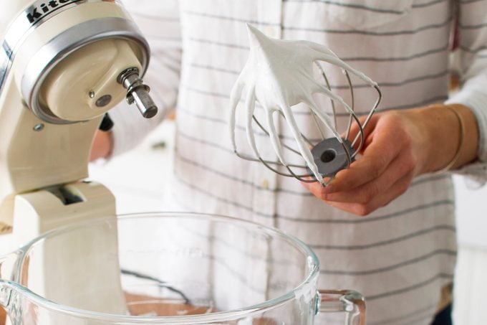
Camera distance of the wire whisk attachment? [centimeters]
77.4
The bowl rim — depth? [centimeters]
73.0
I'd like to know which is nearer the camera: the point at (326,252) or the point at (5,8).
point at (5,8)
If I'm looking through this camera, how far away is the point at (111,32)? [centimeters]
78.8
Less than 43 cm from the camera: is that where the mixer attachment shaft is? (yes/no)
No
